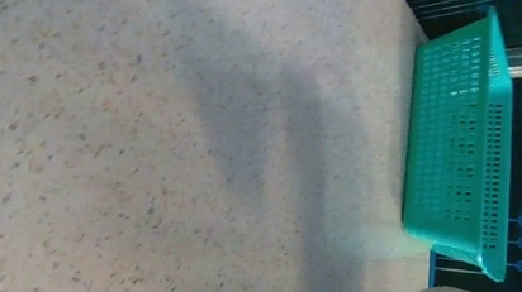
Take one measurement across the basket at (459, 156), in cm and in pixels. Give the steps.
True span ≈ 31.5 cm
Edges: (454, 259), (464, 27)
Apparent span = √((464 − 454)² + (259 − 27)²) = 232 px
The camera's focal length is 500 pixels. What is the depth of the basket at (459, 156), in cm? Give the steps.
Distance from the camera = focal length × true span ÷ apparent span = 500 × 31.5 ÷ 232 = 67.9 cm
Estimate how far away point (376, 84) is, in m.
0.583
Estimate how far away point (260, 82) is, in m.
0.370
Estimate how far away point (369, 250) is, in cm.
56.5
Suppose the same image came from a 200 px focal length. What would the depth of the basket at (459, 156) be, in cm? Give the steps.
Distance from the camera = focal length × true span ÷ apparent span = 200 × 31.5 ÷ 232 = 27.2 cm
